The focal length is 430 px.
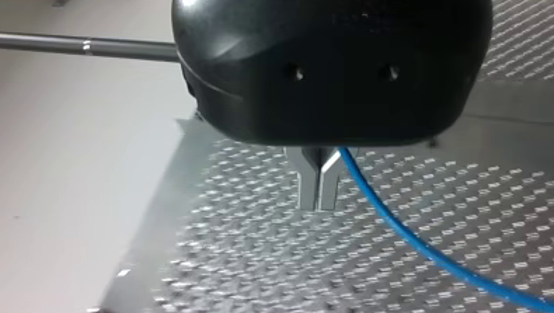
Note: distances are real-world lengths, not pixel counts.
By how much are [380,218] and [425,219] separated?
41mm

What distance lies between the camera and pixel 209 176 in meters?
0.47

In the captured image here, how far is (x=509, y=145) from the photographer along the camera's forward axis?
43.3 centimetres

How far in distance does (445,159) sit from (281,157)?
0.566 feet

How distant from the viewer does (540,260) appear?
0.36 meters

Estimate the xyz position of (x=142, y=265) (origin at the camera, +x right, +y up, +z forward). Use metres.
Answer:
(-0.132, -0.108, 0.420)

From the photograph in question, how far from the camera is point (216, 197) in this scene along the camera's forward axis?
0.46m

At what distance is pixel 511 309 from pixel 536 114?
0.724 feet

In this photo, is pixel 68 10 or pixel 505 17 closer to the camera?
pixel 505 17

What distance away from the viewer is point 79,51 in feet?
2.35

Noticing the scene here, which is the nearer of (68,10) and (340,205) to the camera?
(340,205)

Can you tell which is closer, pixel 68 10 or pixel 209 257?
pixel 209 257

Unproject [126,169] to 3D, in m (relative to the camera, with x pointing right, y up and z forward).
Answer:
(-0.251, -0.021, 0.720)

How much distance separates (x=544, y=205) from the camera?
0.39m

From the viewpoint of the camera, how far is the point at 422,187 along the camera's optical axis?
0.42 m

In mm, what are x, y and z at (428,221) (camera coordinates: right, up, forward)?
(143, -61, 399)

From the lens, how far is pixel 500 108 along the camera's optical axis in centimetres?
46.3

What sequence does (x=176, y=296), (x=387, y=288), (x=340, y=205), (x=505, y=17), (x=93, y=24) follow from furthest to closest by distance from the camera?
(x=93, y=24) → (x=505, y=17) → (x=340, y=205) → (x=176, y=296) → (x=387, y=288)

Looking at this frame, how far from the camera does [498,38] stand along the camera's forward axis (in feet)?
1.74

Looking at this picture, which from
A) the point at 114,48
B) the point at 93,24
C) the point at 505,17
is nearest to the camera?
the point at 505,17

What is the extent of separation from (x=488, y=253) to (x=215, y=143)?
307mm

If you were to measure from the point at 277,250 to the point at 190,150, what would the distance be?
169mm

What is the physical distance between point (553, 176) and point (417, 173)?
4.93 inches
